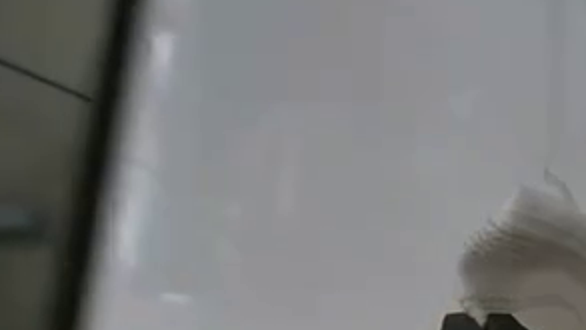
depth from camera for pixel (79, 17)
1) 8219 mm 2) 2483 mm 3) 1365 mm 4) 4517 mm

2

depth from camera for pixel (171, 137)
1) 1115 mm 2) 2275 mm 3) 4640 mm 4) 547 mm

4

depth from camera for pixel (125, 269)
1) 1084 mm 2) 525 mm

2

